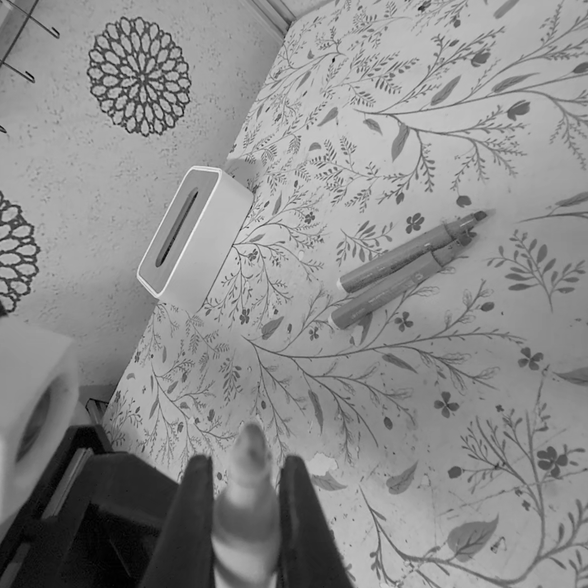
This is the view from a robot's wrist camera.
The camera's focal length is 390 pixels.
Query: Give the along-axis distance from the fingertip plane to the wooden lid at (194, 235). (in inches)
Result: roughly 16in
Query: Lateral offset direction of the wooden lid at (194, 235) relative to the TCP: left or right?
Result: left
